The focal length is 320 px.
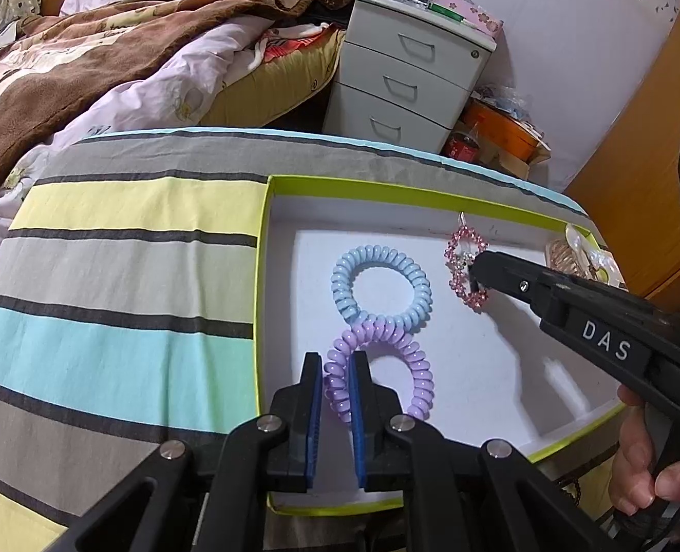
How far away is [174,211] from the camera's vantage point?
0.17 m

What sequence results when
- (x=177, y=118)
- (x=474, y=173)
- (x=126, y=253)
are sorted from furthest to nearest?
(x=177, y=118) → (x=474, y=173) → (x=126, y=253)

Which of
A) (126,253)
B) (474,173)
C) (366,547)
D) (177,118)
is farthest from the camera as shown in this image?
(177,118)

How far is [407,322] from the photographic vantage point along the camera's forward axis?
0.504 ft

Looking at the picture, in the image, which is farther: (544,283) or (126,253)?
(126,253)

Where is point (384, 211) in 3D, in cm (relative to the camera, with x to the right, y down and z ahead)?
(2.6, -3.8, 18.2)

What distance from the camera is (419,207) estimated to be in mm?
183

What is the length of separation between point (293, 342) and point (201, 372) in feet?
0.14

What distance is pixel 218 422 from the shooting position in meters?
0.11

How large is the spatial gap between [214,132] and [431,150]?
82.8 cm

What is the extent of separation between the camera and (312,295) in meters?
0.16

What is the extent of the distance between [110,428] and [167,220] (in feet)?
0.38

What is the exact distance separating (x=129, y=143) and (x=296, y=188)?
15.5cm

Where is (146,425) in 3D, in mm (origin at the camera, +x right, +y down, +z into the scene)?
(-81, 63, 104)

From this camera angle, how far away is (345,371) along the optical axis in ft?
0.43

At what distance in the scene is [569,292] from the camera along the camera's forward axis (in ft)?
0.25

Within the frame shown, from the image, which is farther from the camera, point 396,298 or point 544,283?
point 396,298

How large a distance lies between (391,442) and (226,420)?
0.250 feet

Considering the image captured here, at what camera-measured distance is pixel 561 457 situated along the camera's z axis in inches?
5.36

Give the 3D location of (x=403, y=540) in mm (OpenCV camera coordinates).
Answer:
(29, 117, 101)

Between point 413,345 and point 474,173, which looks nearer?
point 413,345

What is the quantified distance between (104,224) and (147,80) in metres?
0.34

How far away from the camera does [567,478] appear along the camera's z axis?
0.13 metres
